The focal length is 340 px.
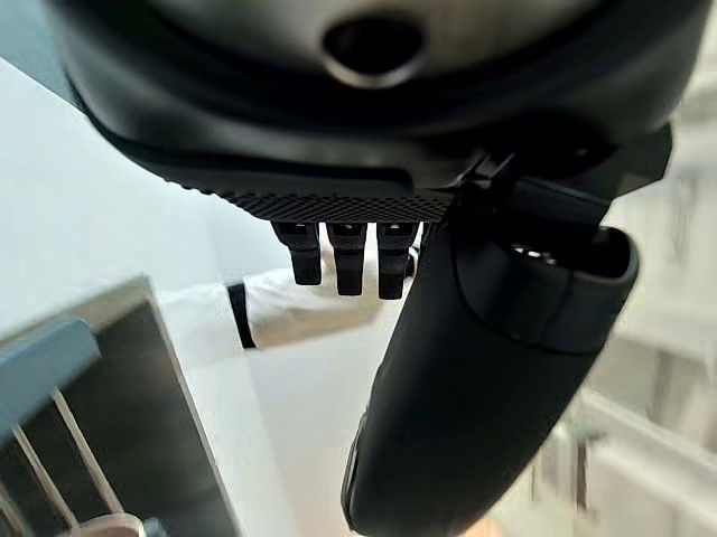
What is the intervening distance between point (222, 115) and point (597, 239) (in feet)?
0.22

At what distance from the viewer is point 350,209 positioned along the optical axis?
0.09 meters

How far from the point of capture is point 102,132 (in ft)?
0.20

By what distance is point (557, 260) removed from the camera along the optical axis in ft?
0.20

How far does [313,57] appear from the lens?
0.04 m

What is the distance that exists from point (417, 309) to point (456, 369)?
16 mm

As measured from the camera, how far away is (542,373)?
0.07 meters

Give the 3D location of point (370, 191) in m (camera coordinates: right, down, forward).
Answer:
(-0.001, -0.018, 0.068)

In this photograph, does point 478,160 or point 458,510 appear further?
point 458,510

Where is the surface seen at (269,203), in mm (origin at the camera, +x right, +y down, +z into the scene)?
(-26, -19, 84)

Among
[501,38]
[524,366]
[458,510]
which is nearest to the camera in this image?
[501,38]

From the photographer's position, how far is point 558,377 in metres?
0.07

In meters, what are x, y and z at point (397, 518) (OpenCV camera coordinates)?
(0.007, 0.071, 0.101)

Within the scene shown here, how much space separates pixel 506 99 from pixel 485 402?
57 mm

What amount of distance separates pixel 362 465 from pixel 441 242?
0.233ft

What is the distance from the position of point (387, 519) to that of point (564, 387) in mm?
71

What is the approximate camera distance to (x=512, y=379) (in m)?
0.07

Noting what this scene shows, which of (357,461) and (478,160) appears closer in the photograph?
(478,160)

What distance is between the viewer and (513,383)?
68 millimetres

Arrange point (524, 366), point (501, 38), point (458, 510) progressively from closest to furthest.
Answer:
point (501, 38), point (524, 366), point (458, 510)

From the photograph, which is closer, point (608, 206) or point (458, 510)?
point (608, 206)

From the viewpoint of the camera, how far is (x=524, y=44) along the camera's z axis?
4.2 centimetres

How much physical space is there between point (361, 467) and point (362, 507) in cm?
1.8
